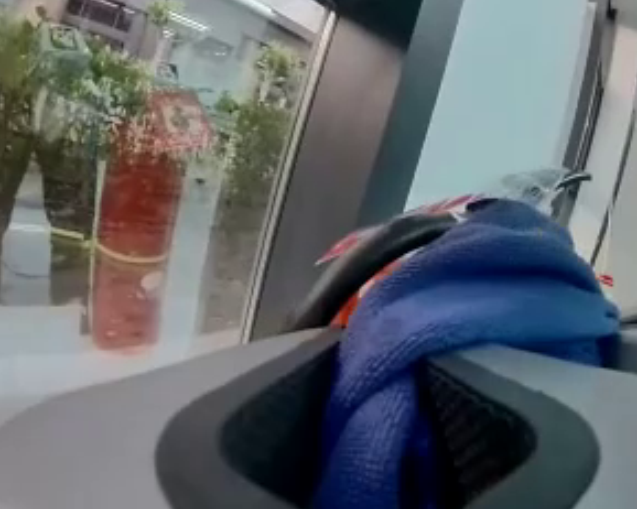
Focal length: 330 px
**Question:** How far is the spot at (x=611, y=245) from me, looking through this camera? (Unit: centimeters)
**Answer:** About 191.3cm from the camera.

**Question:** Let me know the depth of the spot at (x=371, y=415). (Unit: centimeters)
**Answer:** I'd say 9.8cm.

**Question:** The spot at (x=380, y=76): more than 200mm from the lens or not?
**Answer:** Yes.

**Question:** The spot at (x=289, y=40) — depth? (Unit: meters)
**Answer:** 0.317m, roughly.

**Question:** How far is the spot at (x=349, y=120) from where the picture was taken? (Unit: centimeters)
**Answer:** Around 29.9cm.

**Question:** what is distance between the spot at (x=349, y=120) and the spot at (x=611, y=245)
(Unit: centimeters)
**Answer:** My estimate is 263.8cm.

